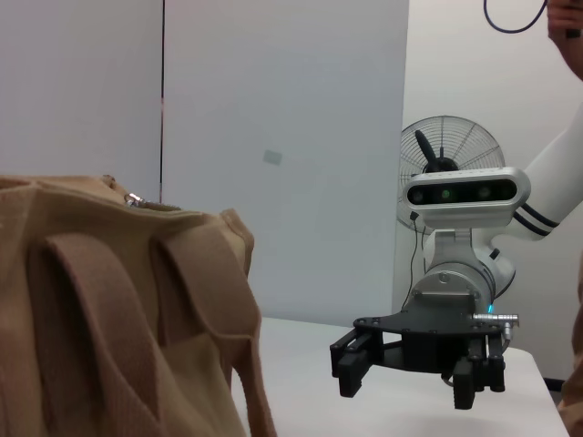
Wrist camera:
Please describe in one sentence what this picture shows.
The picture shows a robotic arm fitted with a camera and a black gripper above a white surface, with brown fabric bearing straps in the foreground and a fan behind the arm.
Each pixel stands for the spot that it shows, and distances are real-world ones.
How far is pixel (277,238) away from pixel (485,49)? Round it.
1.9 meters
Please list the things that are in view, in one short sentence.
In view are a brown strapped fabric item, a white robotic arm with a camera and black gripper, a fan, pale panels and a white surface.
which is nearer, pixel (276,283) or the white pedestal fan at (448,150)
pixel (276,283)
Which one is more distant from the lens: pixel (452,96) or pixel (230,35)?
pixel (452,96)
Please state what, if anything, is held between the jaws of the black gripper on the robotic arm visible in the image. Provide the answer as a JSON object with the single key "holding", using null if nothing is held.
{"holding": null}
